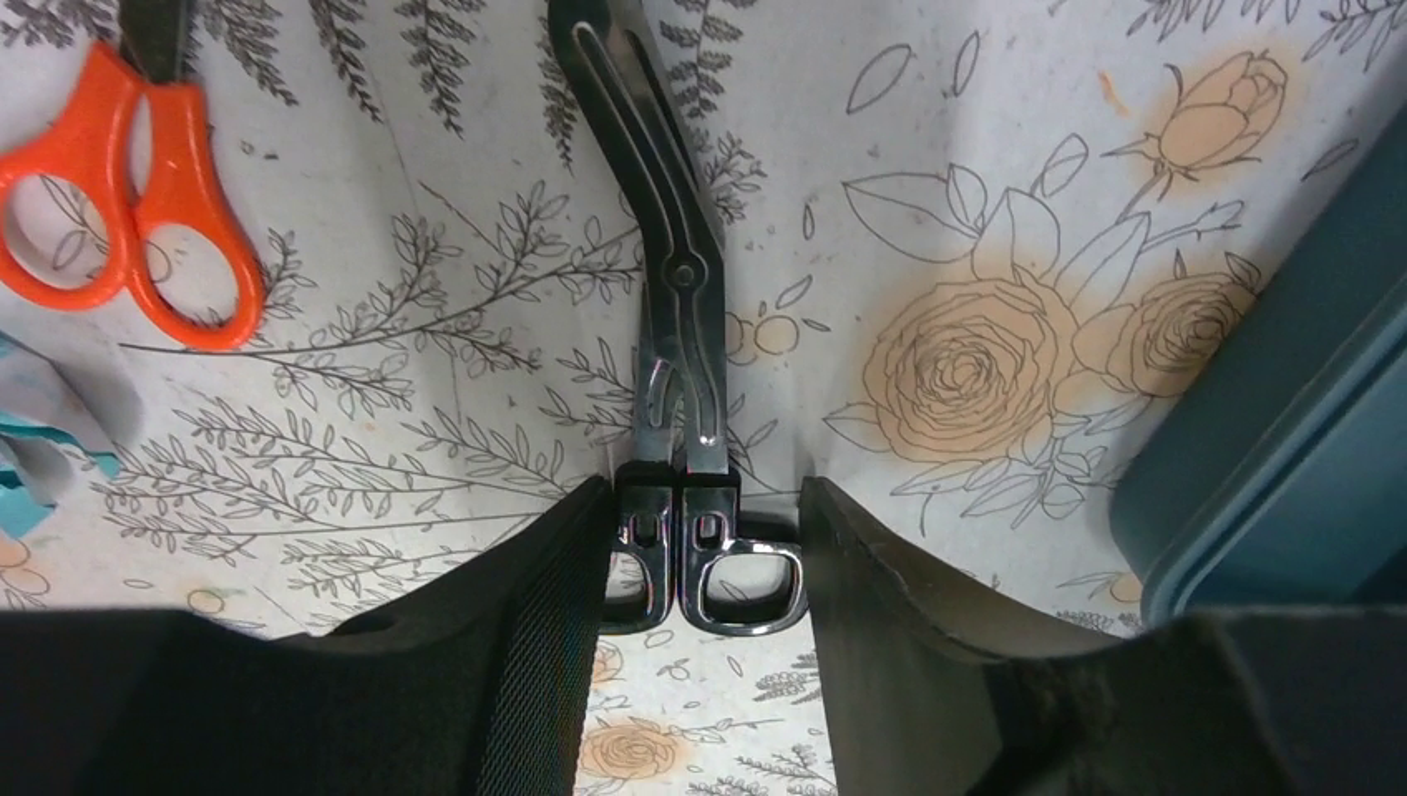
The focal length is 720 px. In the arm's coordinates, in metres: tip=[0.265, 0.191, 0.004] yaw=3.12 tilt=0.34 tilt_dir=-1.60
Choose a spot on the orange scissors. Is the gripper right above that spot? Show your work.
Orange scissors: at (75, 153)
Spot straight below the gripper: (706, 494)
Error right in the picture ≈ -0.099 m
Error up in the picture ≈ 0.070 m
Picture right, in the arm's axes = (cos(yaw), sin(yaw)) = (cos(3.12), sin(3.12)) = (-1.000, 0.022)
Picture up, in the arm's axes = (-sin(yaw), cos(yaw)) = (-0.022, -1.000)
Move = error right × picture right + error up × picture up = -0.099 × (-1.000, 0.022) + 0.070 × (-0.022, -1.000) = (0.097, -0.072) m
New position = tip + move = (0.265, 0.191) + (0.097, -0.072) = (0.362, 0.119) m
Distance to move = √(0.097² + (-0.072)²) = 0.121 m
Lined up (within 0.02 m)? 0.121 ≥ 0.02, so no
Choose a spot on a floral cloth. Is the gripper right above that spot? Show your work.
Floral cloth: at (1022, 181)
Spot straight below the gripper: (706, 494)
Error right in the picture ≈ 0.053 m
Error up in the picture ≈ 0.063 m
Picture right, in the arm's axes = (cos(yaw), sin(yaw)) = (cos(3.12), sin(3.12)) = (-1.000, 0.022)
Picture up, in the arm's axes = (-sin(yaw), cos(yaw)) = (-0.022, -1.000)
Move = error right × picture right + error up × picture up = 0.053 × (-1.000, 0.022) + 0.063 × (-0.022, -1.000) = (-0.054, -0.062) m
New position = tip + move = (0.265, 0.191) + (-0.054, -0.062) = (0.211, 0.129) m
Distance to move = √((-0.054)² + (-0.062)²) = 0.082 m
Lined up (within 0.02 m)? 0.082 ≥ 0.02, so no
